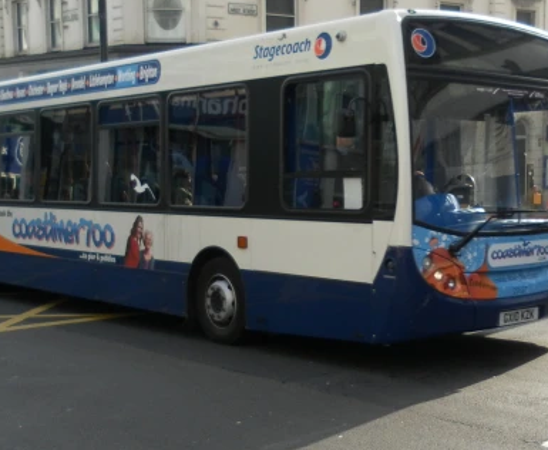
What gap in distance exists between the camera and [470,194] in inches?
299

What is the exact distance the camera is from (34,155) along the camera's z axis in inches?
472

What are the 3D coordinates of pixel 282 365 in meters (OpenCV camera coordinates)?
(0.08, 1.33, 8.30)

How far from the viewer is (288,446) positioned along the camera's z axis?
590 centimetres

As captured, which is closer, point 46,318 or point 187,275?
point 187,275

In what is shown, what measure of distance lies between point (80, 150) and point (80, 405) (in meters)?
4.80

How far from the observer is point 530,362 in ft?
27.2

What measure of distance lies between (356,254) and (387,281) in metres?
0.42

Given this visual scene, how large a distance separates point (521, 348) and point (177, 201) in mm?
3976

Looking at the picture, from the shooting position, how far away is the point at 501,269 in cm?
771

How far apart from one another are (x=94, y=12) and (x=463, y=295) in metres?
20.6

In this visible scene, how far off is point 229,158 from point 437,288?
2.68m

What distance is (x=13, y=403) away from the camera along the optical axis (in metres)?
7.13

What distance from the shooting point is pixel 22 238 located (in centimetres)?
1241

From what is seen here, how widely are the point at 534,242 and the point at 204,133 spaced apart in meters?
3.56

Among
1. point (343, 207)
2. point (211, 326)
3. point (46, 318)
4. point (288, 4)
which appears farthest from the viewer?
point (288, 4)

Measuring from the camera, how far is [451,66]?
296 inches

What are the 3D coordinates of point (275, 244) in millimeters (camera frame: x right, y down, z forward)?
(15, 184, 8376)

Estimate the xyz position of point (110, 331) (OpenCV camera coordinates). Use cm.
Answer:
(-193, 125, 1038)

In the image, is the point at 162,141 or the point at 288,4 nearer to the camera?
the point at 162,141

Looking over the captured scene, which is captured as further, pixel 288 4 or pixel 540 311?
pixel 288 4

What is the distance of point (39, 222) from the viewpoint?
472 inches

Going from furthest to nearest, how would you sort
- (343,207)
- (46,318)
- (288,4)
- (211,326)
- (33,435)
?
1. (288,4)
2. (46,318)
3. (211,326)
4. (343,207)
5. (33,435)
